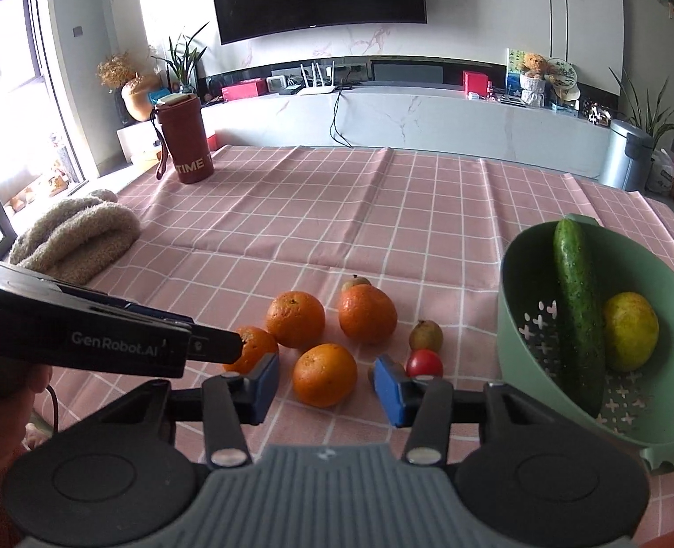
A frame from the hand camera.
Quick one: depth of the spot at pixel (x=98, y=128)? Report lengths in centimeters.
193.2
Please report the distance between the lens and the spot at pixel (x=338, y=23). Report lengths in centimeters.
138.4
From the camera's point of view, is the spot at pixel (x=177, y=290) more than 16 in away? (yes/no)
No.
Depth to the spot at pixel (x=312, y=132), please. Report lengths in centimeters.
170.6
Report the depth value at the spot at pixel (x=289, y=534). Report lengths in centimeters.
3.5
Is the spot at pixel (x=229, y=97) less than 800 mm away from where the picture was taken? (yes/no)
No.
